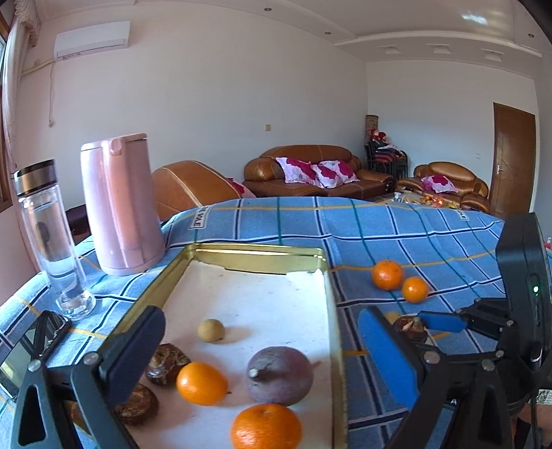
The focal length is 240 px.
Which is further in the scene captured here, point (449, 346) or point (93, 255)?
point (93, 255)

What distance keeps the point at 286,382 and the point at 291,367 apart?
1.2 cm

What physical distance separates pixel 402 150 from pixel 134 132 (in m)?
4.185

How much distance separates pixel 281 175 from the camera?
2569 millimetres

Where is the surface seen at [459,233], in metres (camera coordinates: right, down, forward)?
(0.415, 0.011, 0.409)

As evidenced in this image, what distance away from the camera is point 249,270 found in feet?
1.093

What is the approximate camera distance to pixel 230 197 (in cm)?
126.3

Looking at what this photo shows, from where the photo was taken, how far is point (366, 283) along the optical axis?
31.0 cm

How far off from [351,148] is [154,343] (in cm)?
441.5

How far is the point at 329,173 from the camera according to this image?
2725mm

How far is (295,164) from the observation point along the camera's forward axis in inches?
100.61

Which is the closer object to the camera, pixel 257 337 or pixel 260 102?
pixel 257 337

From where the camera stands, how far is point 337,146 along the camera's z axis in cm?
344.6

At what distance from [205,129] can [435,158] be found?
3.680 meters

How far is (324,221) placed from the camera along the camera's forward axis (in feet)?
1.455

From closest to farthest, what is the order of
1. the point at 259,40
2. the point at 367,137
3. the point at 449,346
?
the point at 449,346 → the point at 259,40 → the point at 367,137

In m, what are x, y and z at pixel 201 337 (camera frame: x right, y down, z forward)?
(-0.073, 0.112, 0.203)

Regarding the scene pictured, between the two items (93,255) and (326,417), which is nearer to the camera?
(326,417)

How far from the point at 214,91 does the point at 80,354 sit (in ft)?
8.939

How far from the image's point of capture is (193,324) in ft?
0.757

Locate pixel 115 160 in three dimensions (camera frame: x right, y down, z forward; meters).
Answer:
(-0.197, -0.084, 0.235)

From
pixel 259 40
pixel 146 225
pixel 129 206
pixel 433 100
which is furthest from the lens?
pixel 433 100

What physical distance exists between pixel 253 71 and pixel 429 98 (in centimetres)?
307.5
